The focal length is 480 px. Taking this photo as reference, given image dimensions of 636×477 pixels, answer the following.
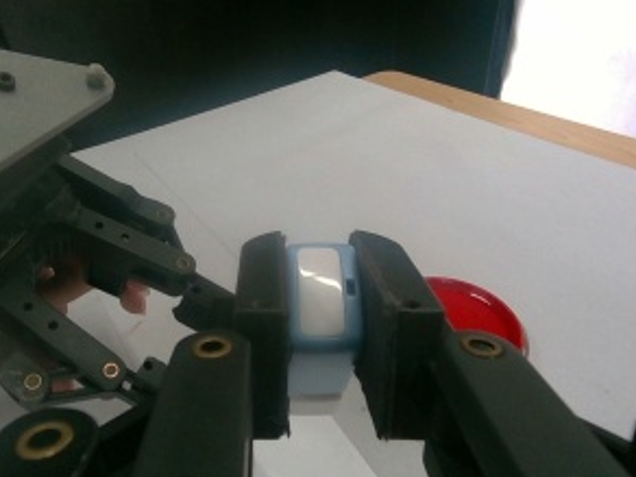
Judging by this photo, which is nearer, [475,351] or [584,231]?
[475,351]

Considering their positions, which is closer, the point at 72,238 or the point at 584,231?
the point at 72,238

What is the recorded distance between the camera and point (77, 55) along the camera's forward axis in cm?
105.7

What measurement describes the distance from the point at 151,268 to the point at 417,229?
0.214 meters

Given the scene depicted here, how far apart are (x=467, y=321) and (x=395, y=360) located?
18.9 cm

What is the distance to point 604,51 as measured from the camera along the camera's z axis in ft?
4.751

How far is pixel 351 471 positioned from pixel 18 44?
1161 mm

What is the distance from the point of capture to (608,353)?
248mm

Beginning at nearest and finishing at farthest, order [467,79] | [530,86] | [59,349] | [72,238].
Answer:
[59,349]
[72,238]
[467,79]
[530,86]

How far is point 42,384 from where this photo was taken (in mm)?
132

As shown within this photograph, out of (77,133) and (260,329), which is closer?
(260,329)

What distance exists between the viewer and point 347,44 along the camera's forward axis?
4.604 ft

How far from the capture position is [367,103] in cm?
53.1

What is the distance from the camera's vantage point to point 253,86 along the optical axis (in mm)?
1324

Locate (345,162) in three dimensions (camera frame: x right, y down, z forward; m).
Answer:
(0.023, -0.068, 0.428)

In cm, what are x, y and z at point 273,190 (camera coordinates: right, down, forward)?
(-3.8, -4.0, 39.4)

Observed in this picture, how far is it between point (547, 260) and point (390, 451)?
0.551 feet

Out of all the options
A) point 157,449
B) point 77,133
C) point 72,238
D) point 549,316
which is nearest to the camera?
point 157,449

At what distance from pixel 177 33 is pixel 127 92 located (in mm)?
192

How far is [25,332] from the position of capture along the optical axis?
139 millimetres

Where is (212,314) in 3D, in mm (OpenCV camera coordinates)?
(-41, 29, 178)

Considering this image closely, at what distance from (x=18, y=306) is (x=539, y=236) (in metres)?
0.305

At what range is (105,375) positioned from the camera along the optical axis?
140 millimetres
